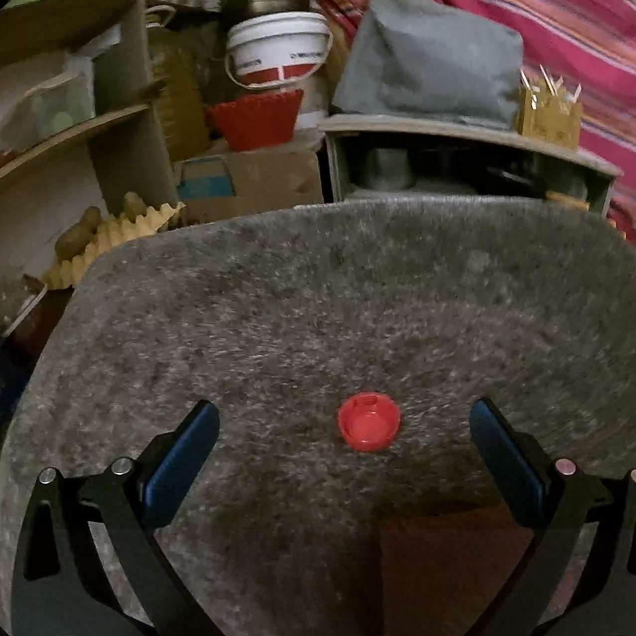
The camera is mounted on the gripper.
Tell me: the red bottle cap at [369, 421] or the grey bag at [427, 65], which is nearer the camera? Going with the red bottle cap.
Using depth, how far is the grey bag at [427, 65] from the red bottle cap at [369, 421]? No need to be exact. Approximately 0.77 meters.
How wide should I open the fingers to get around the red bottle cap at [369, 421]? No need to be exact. About 0.03 meters.
